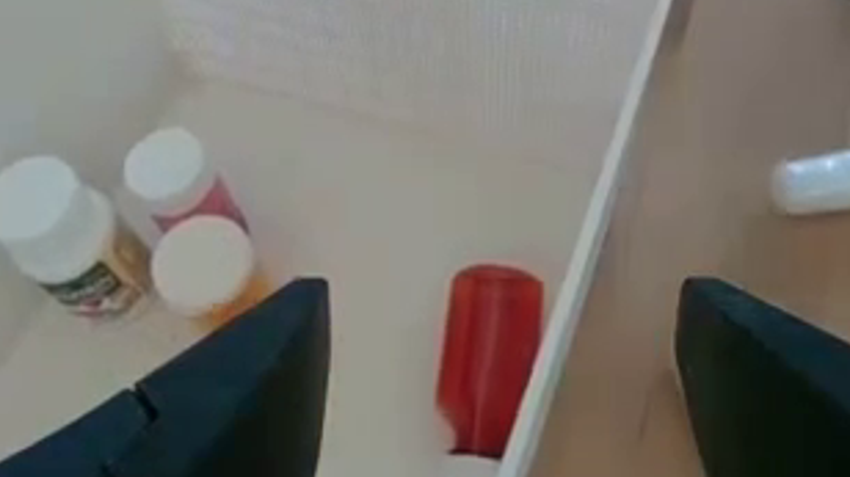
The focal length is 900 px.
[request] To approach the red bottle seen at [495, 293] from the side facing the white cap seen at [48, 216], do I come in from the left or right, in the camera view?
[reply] left
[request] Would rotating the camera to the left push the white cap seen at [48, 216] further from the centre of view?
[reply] no
